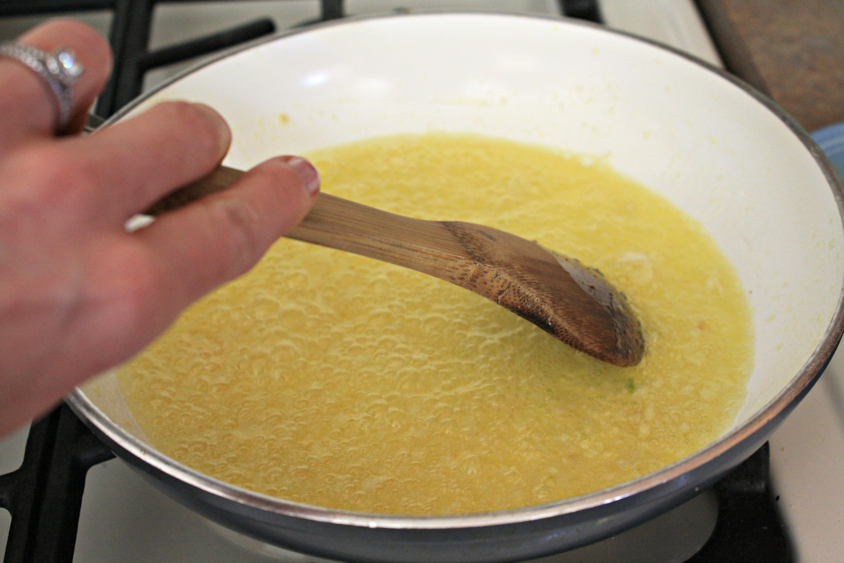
1. Estimate depth: the wooden spoon at 468,267.
31.6 centimetres
